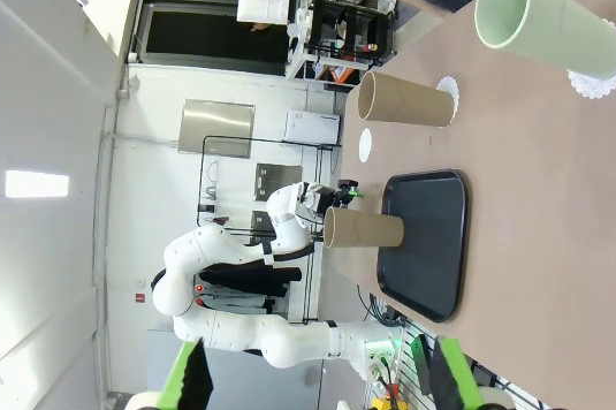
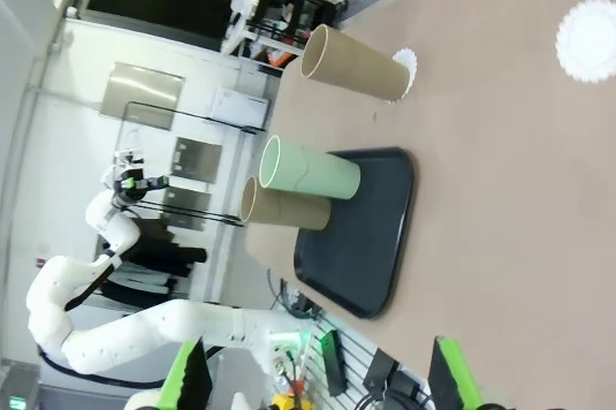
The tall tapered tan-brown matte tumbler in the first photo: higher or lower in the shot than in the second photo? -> Lower
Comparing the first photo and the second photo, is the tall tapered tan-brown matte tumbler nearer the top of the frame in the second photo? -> Yes
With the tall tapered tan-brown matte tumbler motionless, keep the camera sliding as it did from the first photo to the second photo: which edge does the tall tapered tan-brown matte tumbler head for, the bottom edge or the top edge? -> The top edge
